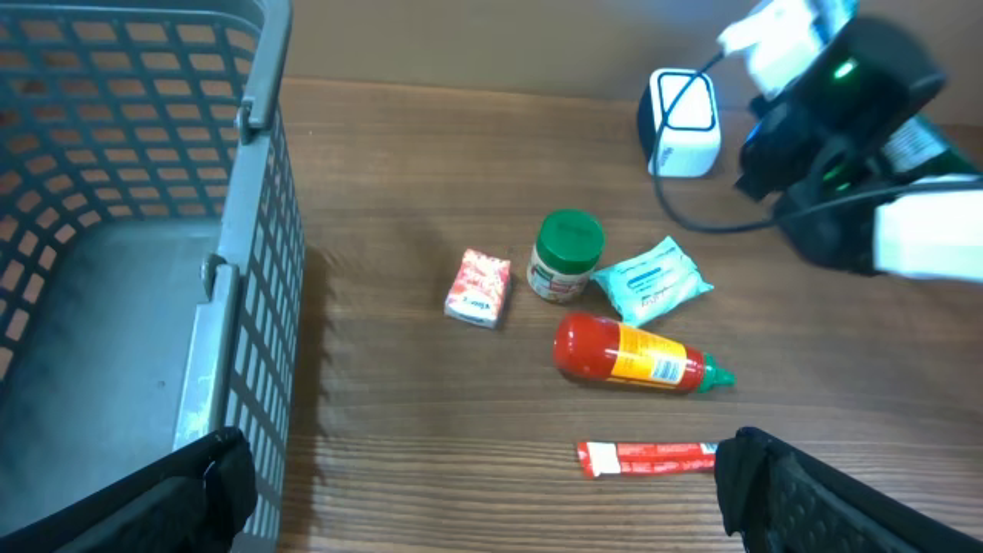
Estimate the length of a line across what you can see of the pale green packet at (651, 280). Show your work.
Physical size: about 6.8 cm
Opposite edges: (639, 255), (667, 312)
Apparent size = sqrt((667 - 639)^2 + (312 - 255)^2) = 64 px
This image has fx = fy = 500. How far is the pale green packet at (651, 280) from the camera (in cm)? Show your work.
Distance = focal length * physical size / apparent size = 500 * 6.8 / 64 = 53.1 cm
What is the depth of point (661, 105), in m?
0.634
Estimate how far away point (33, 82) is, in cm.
40.4
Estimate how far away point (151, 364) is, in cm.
45.6
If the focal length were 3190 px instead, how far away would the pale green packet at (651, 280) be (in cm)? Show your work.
Distance = focal length * physical size / apparent size = 3190 * 6.8 / 64 = 338.9 cm
